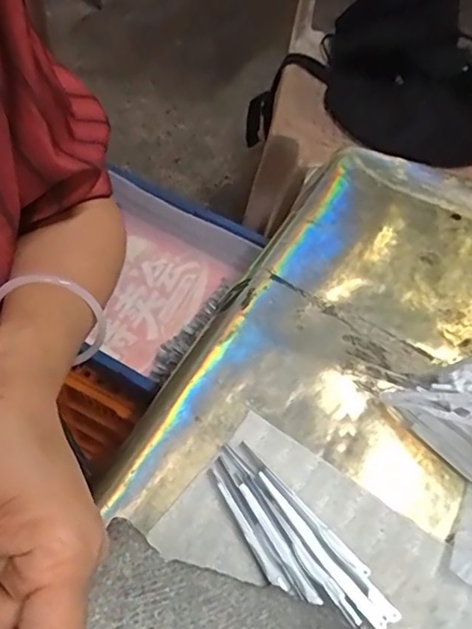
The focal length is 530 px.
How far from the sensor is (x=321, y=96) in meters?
0.898

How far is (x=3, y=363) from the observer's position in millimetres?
207

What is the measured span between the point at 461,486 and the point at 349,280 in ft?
0.559

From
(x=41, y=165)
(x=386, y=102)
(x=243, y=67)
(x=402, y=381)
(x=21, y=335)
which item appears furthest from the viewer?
(x=243, y=67)

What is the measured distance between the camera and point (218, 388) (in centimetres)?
35.8

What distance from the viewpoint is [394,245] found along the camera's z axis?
18.18 inches

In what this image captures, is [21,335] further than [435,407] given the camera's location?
No

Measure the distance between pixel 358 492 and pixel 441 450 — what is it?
0.207 feet

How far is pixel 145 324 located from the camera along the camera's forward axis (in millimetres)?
727

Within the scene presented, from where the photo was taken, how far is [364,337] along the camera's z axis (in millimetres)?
402

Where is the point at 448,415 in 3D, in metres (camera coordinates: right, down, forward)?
(0.132, 0.064, 0.341)

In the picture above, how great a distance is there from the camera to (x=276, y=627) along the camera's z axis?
8.89 inches

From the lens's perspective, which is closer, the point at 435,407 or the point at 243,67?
the point at 435,407

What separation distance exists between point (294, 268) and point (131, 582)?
28.1 cm

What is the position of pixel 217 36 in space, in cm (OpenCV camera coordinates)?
(-7.0, -95.2, 189.4)

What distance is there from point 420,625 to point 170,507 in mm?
151

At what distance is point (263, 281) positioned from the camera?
1.368 feet

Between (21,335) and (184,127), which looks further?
(184,127)

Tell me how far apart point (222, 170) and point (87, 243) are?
1.141 meters

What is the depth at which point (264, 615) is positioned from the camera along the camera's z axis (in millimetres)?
228

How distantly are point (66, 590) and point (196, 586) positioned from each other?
0.290 ft

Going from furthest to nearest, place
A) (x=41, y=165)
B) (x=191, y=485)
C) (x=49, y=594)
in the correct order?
(x=191, y=485) > (x=41, y=165) > (x=49, y=594)

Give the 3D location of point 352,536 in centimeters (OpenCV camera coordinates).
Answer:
(6.9, 13.3, 31.2)
